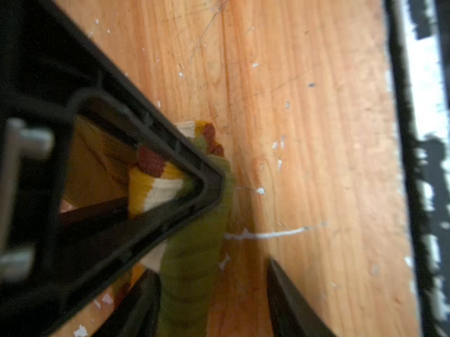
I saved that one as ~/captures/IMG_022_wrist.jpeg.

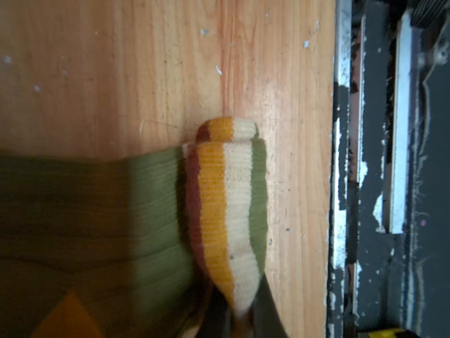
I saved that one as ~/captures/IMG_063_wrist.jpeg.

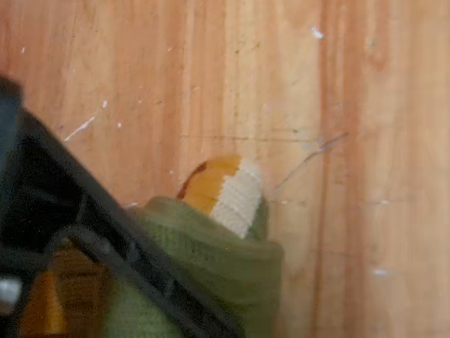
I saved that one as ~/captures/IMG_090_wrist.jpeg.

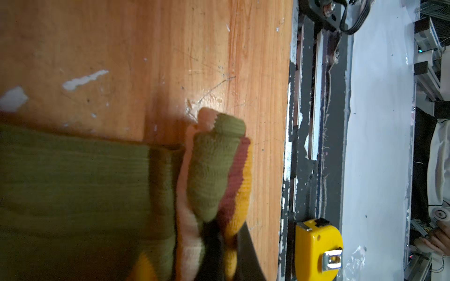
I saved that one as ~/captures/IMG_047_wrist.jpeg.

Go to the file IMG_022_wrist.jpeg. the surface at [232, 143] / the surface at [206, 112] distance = 0.9 in
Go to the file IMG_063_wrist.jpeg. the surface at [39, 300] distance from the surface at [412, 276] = 8.8 in
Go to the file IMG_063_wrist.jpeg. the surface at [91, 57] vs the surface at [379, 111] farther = The surface at [379, 111]
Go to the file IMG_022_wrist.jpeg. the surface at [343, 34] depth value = 3.3 in
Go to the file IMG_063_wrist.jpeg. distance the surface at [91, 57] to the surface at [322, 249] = 6.3 in
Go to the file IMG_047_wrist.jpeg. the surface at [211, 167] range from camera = 2.7 in
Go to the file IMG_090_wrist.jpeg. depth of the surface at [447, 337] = 4.0 in
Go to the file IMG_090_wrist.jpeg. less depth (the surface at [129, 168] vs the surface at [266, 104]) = The surface at [266, 104]
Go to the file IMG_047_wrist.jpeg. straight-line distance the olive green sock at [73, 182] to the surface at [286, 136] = 6.2 in
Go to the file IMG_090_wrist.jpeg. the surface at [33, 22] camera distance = 8.8 in
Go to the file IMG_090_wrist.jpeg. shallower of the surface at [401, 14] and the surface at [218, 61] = The surface at [401, 14]
